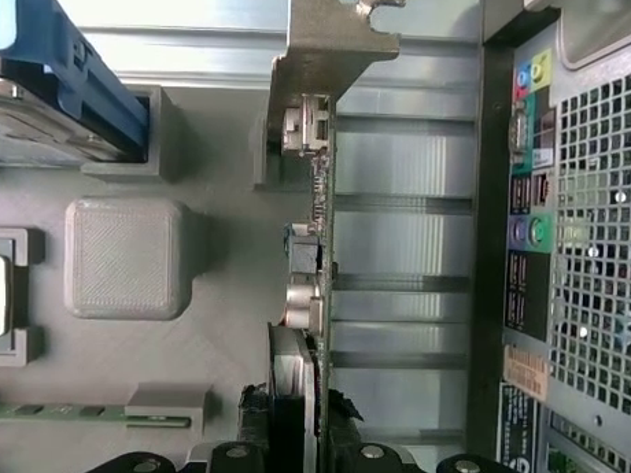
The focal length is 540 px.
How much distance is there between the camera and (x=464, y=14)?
278mm

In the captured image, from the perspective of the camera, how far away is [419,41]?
0.277 meters

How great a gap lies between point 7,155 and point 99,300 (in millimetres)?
126

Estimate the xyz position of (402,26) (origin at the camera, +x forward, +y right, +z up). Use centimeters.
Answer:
(27.5, 4.3, 10.5)

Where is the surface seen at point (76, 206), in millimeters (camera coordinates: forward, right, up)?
(121, -56, 7)

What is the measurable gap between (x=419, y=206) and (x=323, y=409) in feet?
0.544

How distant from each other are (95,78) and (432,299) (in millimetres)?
194

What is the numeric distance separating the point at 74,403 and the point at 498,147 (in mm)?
239

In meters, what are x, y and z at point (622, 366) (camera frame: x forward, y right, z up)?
(0.183, 0.099, -0.043)

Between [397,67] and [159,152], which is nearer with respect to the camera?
[159,152]

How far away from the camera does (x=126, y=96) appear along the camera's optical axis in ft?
0.620

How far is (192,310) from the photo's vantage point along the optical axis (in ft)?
0.856

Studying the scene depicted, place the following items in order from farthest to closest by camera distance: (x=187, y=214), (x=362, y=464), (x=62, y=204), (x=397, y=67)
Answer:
(x=397, y=67)
(x=62, y=204)
(x=187, y=214)
(x=362, y=464)

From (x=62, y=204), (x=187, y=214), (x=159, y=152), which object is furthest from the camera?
(x=62, y=204)

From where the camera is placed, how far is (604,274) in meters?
0.194

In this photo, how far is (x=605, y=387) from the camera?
0.190 m

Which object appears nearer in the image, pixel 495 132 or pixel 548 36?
pixel 548 36

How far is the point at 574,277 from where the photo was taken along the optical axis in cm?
21.1

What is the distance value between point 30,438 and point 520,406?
0.239m

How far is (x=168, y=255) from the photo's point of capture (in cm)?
12.2

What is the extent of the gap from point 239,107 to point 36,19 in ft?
0.522

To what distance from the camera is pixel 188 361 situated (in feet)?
0.857

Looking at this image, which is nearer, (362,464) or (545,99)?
(362,464)
